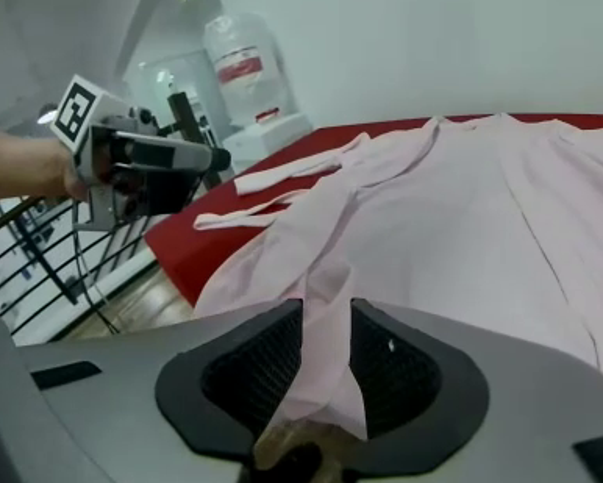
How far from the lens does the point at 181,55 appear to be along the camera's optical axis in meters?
3.03

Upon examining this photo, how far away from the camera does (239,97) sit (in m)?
0.78

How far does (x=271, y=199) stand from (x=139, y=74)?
431.1 cm

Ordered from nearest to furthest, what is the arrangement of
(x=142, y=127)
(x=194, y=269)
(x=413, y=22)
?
1. (x=142, y=127)
2. (x=194, y=269)
3. (x=413, y=22)

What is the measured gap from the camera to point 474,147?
0.37 metres

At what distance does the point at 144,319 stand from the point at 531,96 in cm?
218.5

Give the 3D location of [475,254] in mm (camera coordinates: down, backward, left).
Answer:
(20, -213, -178)

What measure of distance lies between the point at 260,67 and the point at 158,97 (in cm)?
370.1

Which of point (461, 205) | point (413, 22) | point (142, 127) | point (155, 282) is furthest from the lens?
point (155, 282)

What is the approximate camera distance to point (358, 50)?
0.62m

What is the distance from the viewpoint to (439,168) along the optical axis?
1.143ft

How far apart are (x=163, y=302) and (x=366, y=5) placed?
1.94 m

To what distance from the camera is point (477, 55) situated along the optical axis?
42.2 cm

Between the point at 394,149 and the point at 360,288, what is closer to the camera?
the point at 360,288

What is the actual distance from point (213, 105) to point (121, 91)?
5.828ft

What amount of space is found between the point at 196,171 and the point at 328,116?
83.2 cm

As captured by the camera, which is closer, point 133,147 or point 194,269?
point 133,147

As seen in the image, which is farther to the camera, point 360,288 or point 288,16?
point 288,16

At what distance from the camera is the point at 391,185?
357 mm

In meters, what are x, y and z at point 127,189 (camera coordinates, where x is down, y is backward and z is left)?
(-0.045, -0.214, 0.181)

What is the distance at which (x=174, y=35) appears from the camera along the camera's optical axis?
2693 millimetres

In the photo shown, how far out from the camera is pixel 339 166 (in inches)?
19.99

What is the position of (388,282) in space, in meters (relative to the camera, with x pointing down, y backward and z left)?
(0.043, -0.231, -0.085)
